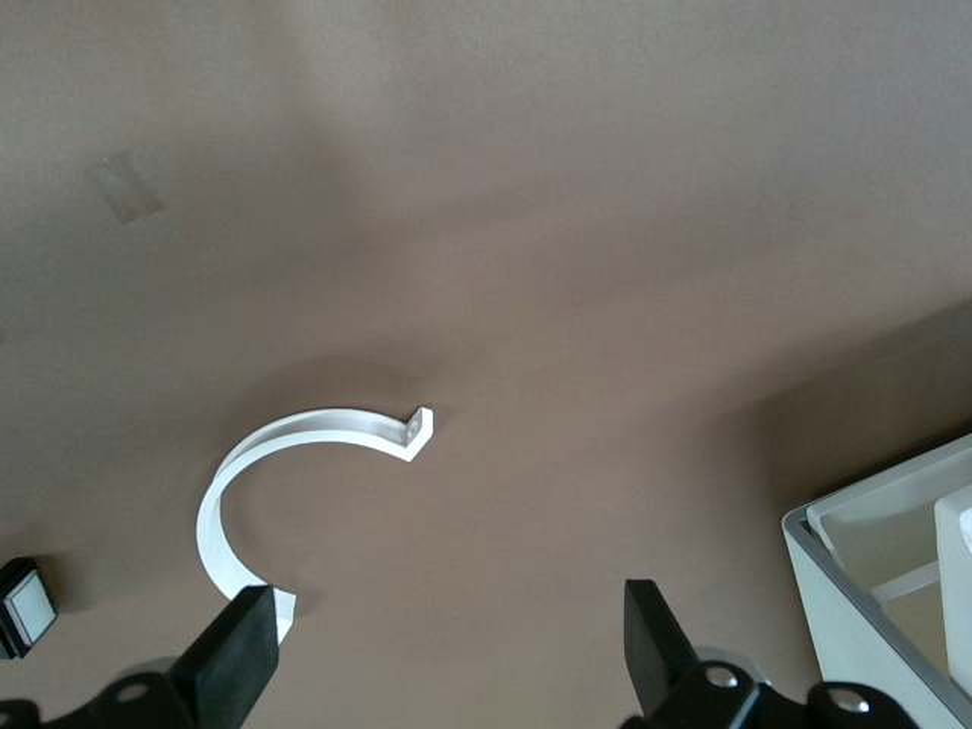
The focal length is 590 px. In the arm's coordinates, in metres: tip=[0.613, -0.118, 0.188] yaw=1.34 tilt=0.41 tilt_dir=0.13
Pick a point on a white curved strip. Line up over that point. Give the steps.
White curved strip: at (375, 432)
Spot straight below the gripper: (418, 325)
Gap right in the picture ≈ -0.032 m
Gap up in the picture ≈ -0.061 m
Picture right, in the arm's axes = (cos(yaw), sin(yaw)) = (cos(1.34), sin(1.34)) = (0.229, 0.973)
Picture up, in the arm's axes = (-sin(yaw), cos(yaw)) = (-0.973, 0.229)
Move = gap right * picture right + gap up * picture up = -0.032 * (0.229, 0.973) + (-0.061) * (-0.973, 0.229) = (0.052, -0.045) m
New position = tip + move = (0.613, -0.118) + (0.052, -0.045) = (0.665, -0.163) m
Length of the move = sqrt(0.052^2 + (-0.045)^2) = 0.069 m
Already lined up (within 0.02 m)? 0.069 >= 0.02, so no
